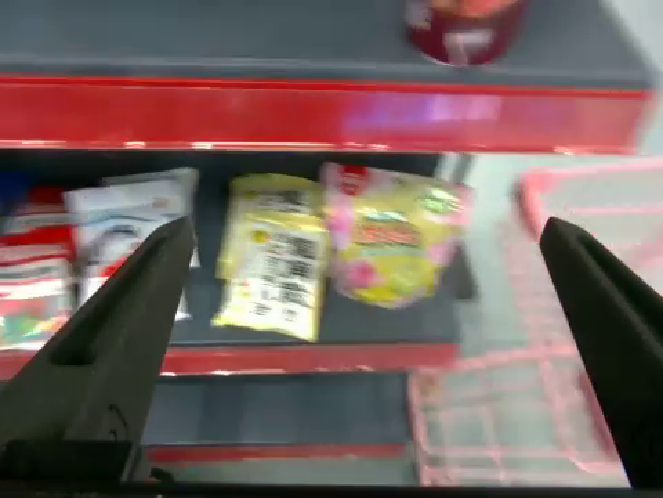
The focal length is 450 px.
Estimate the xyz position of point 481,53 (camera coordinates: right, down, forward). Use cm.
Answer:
(8.5, -11.1, 25.8)

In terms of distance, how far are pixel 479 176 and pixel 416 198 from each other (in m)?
1.07

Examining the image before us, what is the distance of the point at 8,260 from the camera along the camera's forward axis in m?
0.61

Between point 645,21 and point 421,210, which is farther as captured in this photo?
point 645,21

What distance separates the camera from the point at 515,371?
3.758 ft

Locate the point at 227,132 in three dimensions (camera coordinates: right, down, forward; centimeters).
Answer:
(-6.1, -6.9, 26.6)

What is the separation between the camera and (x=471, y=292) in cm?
128.7

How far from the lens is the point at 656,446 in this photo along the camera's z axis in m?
0.08

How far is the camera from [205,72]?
0.827 feet

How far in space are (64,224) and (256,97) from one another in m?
0.52

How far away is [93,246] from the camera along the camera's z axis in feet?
2.03

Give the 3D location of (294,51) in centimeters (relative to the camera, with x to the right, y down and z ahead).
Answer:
(-2.1, -11.4, 26.2)

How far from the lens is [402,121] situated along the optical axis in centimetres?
27.2

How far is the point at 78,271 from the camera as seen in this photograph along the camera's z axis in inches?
24.35

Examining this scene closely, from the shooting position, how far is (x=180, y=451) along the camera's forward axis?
92.2cm

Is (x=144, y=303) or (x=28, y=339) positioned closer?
(x=144, y=303)

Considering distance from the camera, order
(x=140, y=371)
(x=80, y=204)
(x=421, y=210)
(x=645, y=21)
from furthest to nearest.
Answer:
(x=645, y=21), (x=80, y=204), (x=421, y=210), (x=140, y=371)

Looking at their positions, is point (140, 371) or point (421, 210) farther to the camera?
point (421, 210)

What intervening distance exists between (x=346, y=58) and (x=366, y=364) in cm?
46.4

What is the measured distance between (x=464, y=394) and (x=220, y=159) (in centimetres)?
80.2

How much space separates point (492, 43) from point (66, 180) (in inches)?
27.71

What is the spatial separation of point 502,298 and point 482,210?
0.978 feet

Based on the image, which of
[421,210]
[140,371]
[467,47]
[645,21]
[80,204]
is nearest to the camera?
[140,371]
